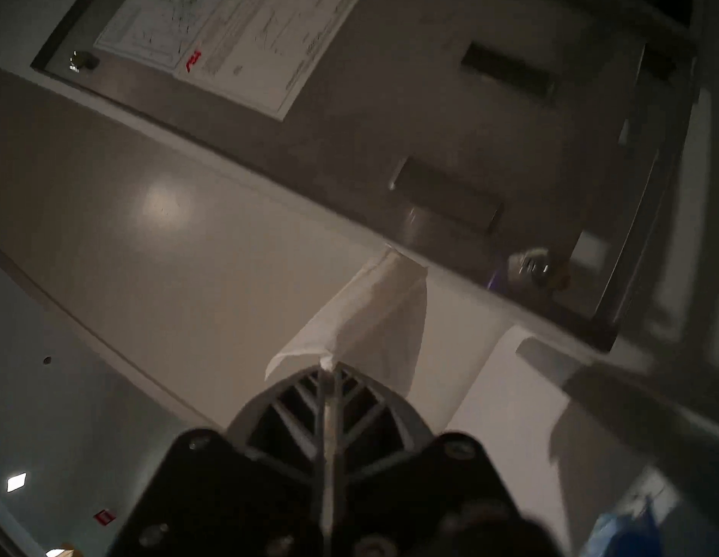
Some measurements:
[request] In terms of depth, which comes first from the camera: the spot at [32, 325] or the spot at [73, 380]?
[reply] The spot at [32, 325]
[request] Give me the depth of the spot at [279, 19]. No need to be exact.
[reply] 33 cm
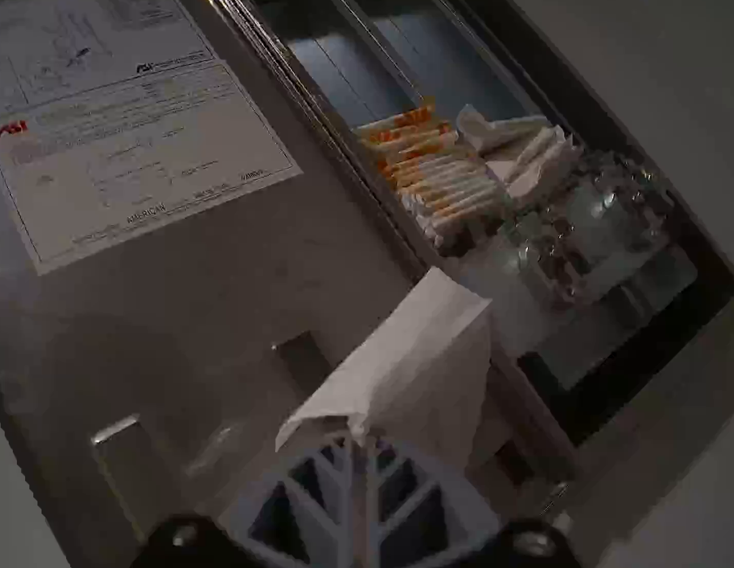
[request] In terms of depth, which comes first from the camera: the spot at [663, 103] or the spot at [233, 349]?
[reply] The spot at [233, 349]
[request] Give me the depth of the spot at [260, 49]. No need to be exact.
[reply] 44 cm
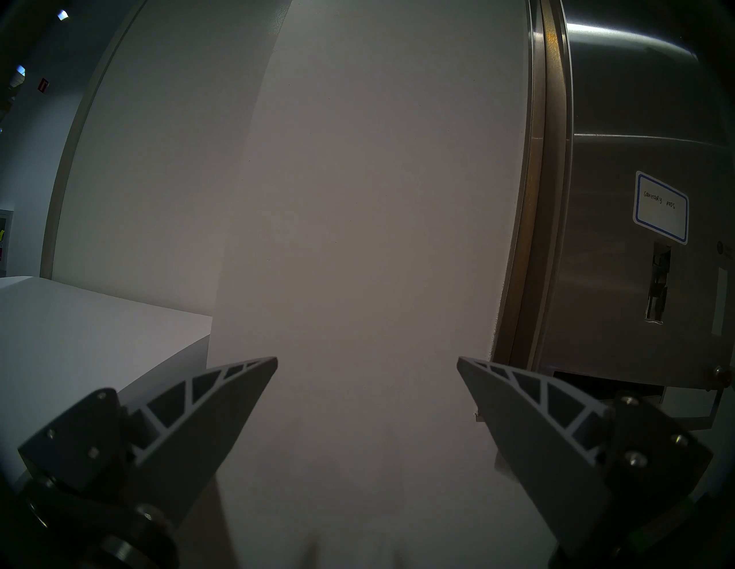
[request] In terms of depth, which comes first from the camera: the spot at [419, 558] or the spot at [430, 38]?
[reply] The spot at [430, 38]
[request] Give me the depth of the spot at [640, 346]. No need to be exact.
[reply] 31 cm
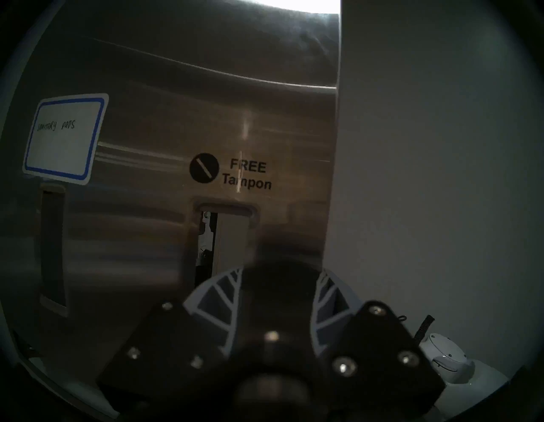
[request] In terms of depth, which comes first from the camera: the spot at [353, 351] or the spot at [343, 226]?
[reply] The spot at [353, 351]
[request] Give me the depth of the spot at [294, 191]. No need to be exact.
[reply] 10 cm
